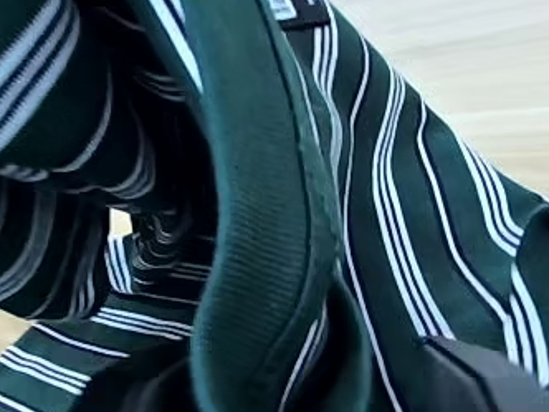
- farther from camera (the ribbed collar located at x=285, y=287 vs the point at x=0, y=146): the point at x=0, y=146
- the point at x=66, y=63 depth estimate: 10.7 cm
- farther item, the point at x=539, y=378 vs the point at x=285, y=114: the point at x=539, y=378
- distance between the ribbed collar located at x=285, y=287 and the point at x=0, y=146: 6.4 cm
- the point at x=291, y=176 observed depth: 8.2 cm
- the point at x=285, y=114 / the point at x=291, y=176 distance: 1.0 cm
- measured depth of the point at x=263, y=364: 7.5 cm
